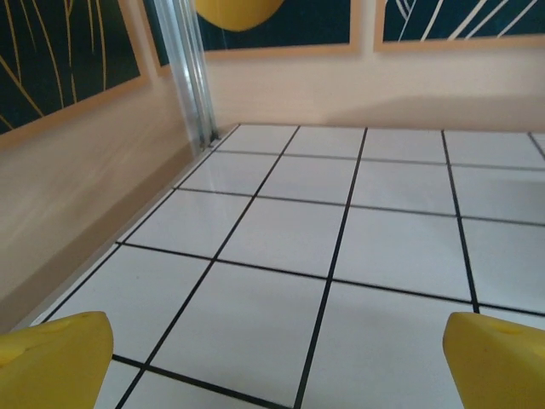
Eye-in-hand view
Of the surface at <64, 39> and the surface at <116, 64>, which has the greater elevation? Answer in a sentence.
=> Of the surface at <64, 39> and the surface at <116, 64>, the surface at <64, 39> is higher.
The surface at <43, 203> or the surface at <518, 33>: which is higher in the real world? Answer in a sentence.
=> Of the surface at <43, 203> and the surface at <518, 33>, the surface at <518, 33> is higher.
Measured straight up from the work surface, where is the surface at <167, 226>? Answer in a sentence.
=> Measured up from the work surface, the surface at <167, 226> is at 0.0 cm.
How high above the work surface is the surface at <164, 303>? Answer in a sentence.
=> Measured up from the work surface, the surface at <164, 303> is at 0.0 cm.
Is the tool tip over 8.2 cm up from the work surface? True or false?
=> True.
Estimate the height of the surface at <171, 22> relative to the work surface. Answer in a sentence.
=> Measured up from the work surface, the surface at <171, 22> is at 15.7 cm.
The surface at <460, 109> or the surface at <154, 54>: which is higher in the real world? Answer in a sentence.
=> The one that's higher is the surface at <154, 54>.
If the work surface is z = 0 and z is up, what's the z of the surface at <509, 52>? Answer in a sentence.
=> Measured up from the work surface, the surface at <509, 52> is at 9.4 cm.
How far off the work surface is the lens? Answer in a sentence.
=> The lens's height over the work surface is 19.6 cm.
